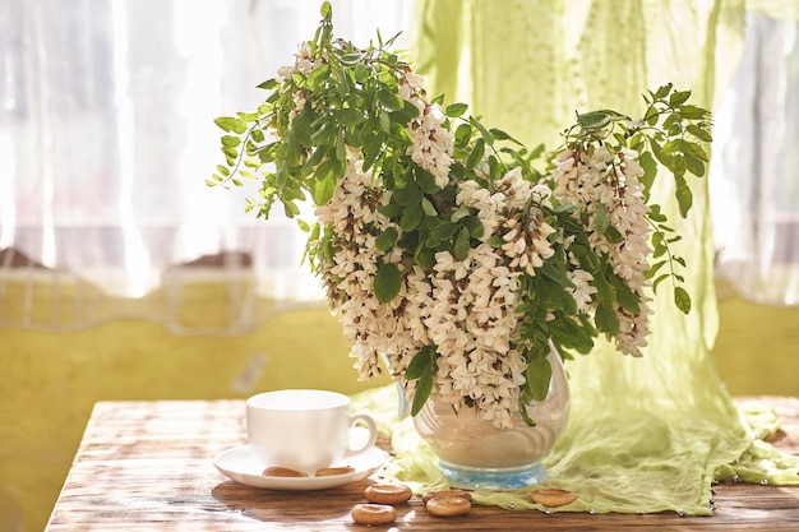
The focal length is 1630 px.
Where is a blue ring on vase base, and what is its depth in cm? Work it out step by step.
Pixel: (493, 476)
Endpoints: (440, 471), (545, 477)
Size in pixels = √((545 − 440)² + (477 − 471)²) = 105 px
Real size ≈ 9.2 cm
Depth = focal length × real size / size in pixels = 1630 × 9.2 / 105 = 142.8 cm
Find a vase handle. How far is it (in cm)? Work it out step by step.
Pixel: (400, 393)
Endpoints: (384, 355), (405, 417)
Size in pixels = √((405 − 384)² + (417 − 355)²) = 65 px
Real size ≈ 5.9 cm
Depth = focal length × real size / size in pixels = 1630 × 5.9 / 65 = 148.0 cm
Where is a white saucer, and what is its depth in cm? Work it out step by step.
Pixel: (253, 468)
Endpoints: (217, 468), (382, 465)
Size in pixels = √((382 − 217)² + (468 − 465)²) = 165 px
Real size ≈ 14.7 cm
Depth = focal length × real size / size in pixels = 1630 × 14.7 / 165 = 145.2 cm
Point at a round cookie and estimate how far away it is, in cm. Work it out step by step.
Pixel: (388, 493)
Endpoints: (364, 493), (412, 494)
Size in pixels = √((412 − 364)² + (494 − 493)²) = 48 px
Real size ≈ 4.1 cm
Depth = focal length × real size / size in pixels = 1630 × 4.1 / 48 = 139.2 cm
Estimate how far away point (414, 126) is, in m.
1.35
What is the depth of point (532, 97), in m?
1.80
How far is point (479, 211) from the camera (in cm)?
135.4
